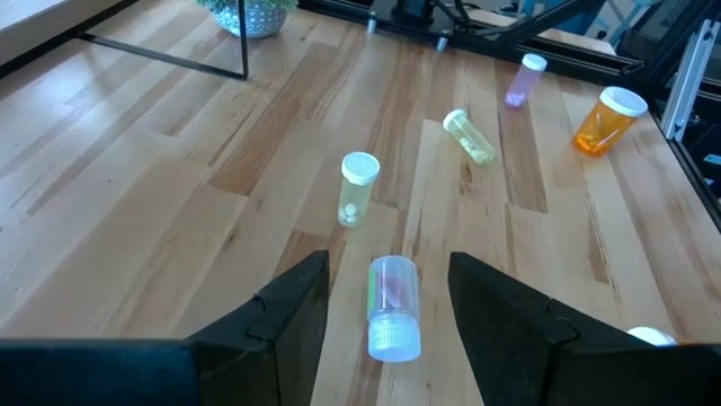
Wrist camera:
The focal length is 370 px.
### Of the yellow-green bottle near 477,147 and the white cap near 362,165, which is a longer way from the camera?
The yellow-green bottle.

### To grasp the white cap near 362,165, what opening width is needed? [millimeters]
26 millimetres.

